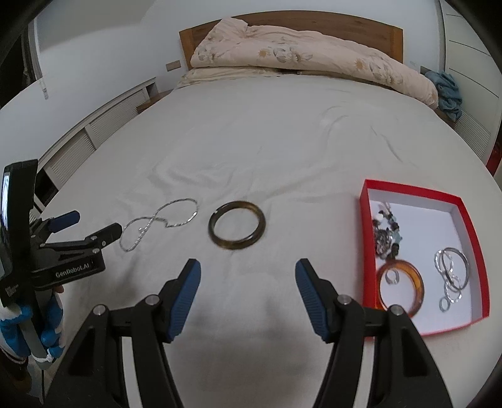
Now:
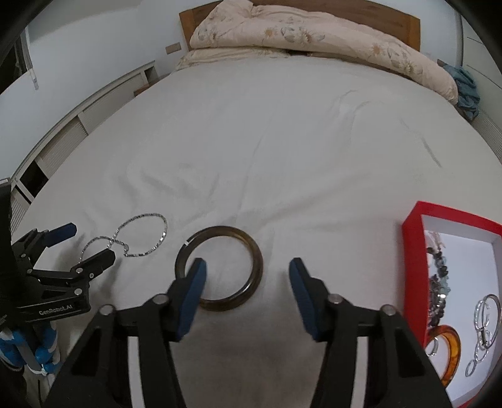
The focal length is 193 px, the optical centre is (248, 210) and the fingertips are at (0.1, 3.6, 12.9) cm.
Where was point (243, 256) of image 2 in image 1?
[252, 218]
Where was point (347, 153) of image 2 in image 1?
[323, 154]
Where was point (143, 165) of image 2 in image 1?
[170, 165]
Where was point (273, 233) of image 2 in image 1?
[271, 204]
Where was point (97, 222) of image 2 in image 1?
[131, 208]
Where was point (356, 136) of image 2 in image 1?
[332, 143]
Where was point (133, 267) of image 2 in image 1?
[174, 233]
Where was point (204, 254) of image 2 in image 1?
[225, 220]
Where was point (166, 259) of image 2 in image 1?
[201, 224]
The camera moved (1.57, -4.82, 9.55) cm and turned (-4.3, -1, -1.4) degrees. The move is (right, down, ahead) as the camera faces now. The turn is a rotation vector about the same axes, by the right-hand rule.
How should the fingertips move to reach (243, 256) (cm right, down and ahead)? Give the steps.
Match in image 1: (252, 218)
Lens distortion: small
Corrected for the turn = (252, 218) rotated by (4.3, 1, 1.4) degrees = (255, 204)
Parallax in y = 204 − 256 = -52 px
Pixels from centre = 204 − 210 = -6 px
Depth = (focal length × move down − pixels from centre × move ahead) / parallax = (193 × (-4.82) − (-6) × 9.55) / (-52) = (-930.26 − (-57.3)) / (-52) = -872.96 / (-52) = 16.8 cm
Right of the camera = (x − centre x) × depth / focal length = (243 − 248) × 16.8 / 193 = -0.4 cm
Down from the camera = (y − centre y) × depth / focal length = (256 − 210) × 16.8 / 193 = 4.0 cm
Offset = (right, down, depth) − fingertips = (-0.4, 4.0, 16.8) − (0.1, 3.6, 12.9) = (-0.5, 0.4, 3.9) cm
Between the fingers? no
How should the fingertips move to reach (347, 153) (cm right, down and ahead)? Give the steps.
Match in image 1: (323, 154)
Lens distortion: too large to triangulate
Depth by eye ≈ 22.5 cm
Right of the camera ≈ 13.1 cm
Down from the camera ≈ -7.6 cm
Offset = (right, down, depth) − fingertips = (13.1, -7.6, 22.5) − (0.1, 3.6, 12.9) = (13.0, -11.2, 9.6) cm
Between the fingers? no
